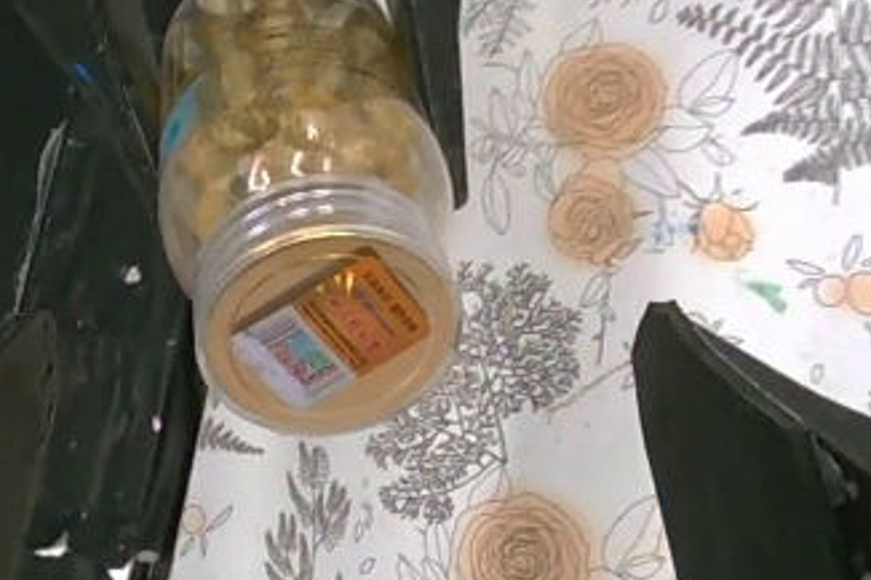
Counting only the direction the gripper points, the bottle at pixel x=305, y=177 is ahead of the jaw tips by 2.2 centimetres.
